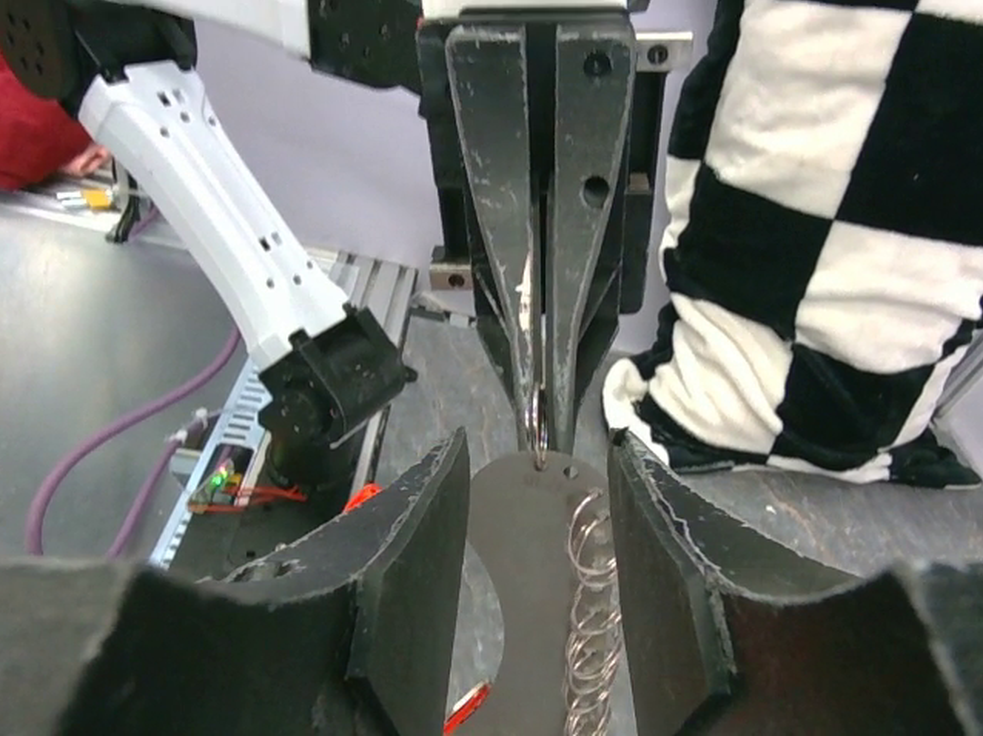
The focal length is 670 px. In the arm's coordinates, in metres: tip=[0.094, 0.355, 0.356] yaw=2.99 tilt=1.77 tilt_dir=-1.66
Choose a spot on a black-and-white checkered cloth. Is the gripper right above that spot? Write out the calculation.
Black-and-white checkered cloth: pixel (905, 134)
Going straight down, the gripper lands at: (486, 566)
Offset right in the picture ≈ 0.261 m
Offset up in the picture ≈ 0.364 m
Picture right, in the arm's axes = (cos(yaw), sin(yaw)) = (cos(2.99), sin(2.99)) = (-0.989, 0.151)
Picture up, in the arm's axes = (-sin(yaw), cos(yaw)) = (-0.151, -0.989)
Move = offset right × picture right + offset up × picture up = 0.261 × (-0.989, 0.151) + 0.364 × (-0.151, -0.989) = (-0.313, -0.321) m
Goal = tip + move = (0.094, 0.355) + (-0.313, -0.321) = (-0.219, 0.034) m
Length of the move = √((-0.313)² + (-0.321)²) = 0.448 m
Lined up (within 0.02 m)? 0.448 ≥ 0.02, so no
